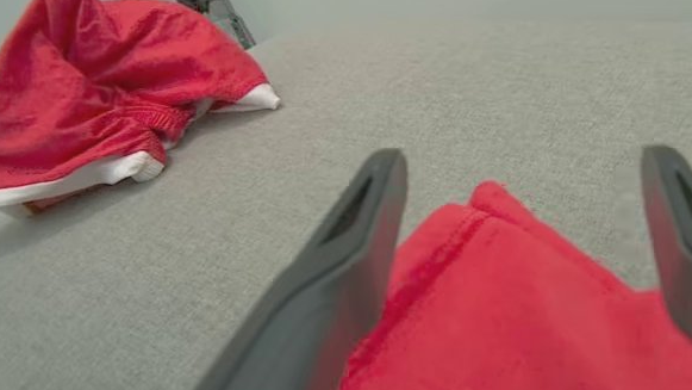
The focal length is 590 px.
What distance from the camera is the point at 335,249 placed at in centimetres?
8.8

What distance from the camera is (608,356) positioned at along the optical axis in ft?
0.490

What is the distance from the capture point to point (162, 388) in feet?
0.976

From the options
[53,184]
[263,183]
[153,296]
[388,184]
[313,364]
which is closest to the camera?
[313,364]

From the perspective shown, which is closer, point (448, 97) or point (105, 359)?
point (105, 359)

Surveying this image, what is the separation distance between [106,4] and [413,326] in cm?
39.0

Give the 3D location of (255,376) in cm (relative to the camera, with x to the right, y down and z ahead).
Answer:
(-0.9, 2.0, 7.2)

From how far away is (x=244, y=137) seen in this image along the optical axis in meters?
0.448

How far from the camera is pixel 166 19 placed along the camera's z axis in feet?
1.524

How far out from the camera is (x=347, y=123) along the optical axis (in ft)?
1.322

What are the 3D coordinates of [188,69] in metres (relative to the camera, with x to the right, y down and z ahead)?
(-0.111, -0.092, 0.461)

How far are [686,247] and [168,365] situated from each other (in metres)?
0.269

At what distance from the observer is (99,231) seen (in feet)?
1.418

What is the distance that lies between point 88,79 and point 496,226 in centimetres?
35.8

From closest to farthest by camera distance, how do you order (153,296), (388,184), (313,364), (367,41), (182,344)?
(313,364), (388,184), (182,344), (153,296), (367,41)

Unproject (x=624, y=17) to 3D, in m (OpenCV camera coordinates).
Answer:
(0.350, -0.224, 0.679)

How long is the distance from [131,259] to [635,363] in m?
0.311

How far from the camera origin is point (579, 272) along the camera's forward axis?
7.16 inches

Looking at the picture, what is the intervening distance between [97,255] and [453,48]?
0.894 ft

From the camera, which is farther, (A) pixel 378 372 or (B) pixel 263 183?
(B) pixel 263 183

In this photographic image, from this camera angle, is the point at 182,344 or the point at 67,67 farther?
the point at 67,67

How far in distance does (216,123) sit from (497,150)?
25.5 centimetres

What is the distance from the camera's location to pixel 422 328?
18.8 cm
